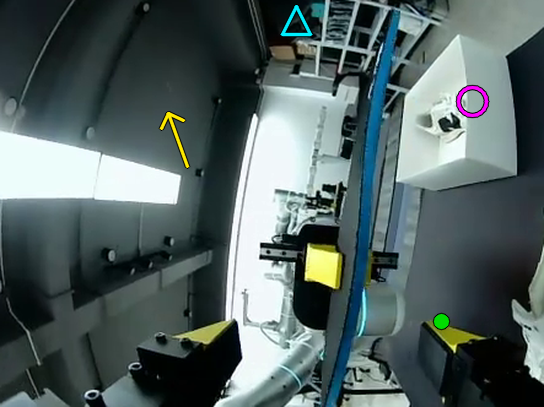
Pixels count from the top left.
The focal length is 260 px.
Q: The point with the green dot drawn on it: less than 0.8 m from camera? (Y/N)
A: Y
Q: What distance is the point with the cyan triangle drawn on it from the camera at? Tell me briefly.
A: Roughly 2.79 m.
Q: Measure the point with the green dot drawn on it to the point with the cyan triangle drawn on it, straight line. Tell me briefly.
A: Straight line: 3.58 m.
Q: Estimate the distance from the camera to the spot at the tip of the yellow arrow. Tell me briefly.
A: 3.47 m from the camera.
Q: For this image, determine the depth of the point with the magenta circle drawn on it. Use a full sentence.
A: The point with the magenta circle drawn on it sits about 0.34 m away.
